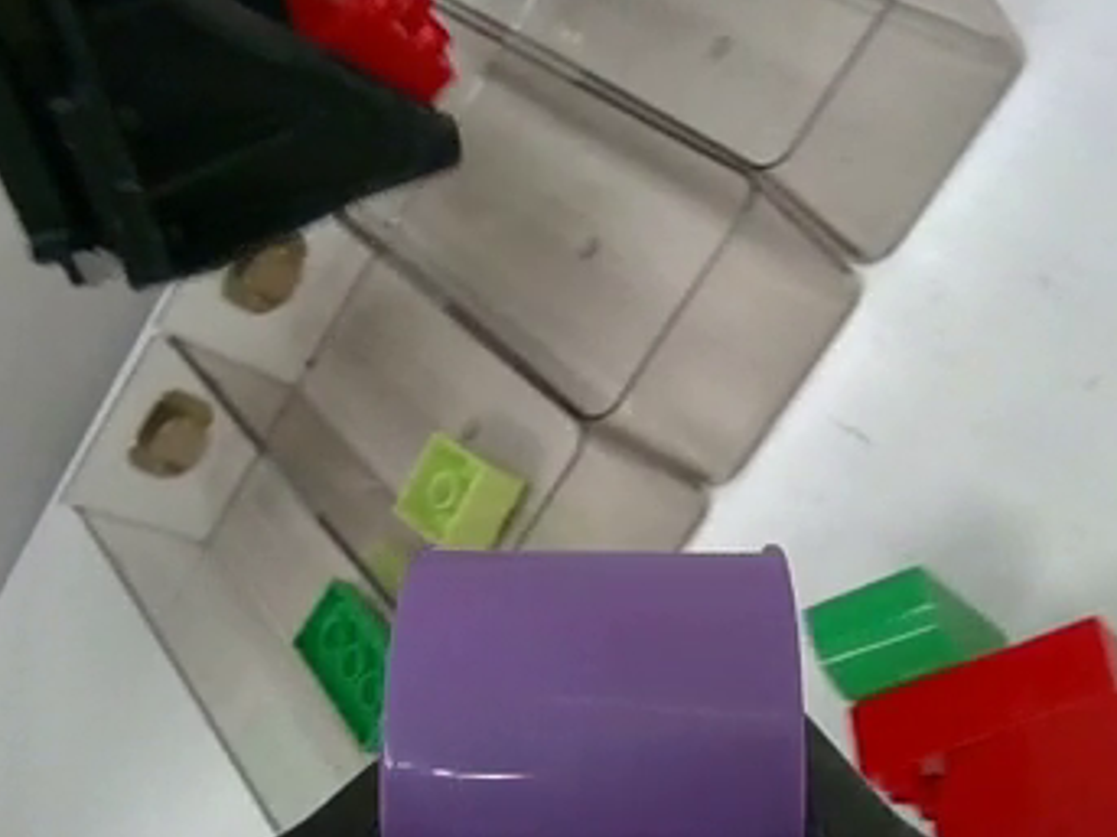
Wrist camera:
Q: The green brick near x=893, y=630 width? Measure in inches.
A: 0.9 in.
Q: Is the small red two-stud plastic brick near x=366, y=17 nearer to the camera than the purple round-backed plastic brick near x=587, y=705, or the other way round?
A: The purple round-backed plastic brick.
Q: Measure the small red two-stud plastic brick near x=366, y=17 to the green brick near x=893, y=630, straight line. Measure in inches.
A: 7.4 in.
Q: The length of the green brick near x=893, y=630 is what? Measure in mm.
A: 36 mm.
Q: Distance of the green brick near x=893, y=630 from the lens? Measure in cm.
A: 29.5 cm.
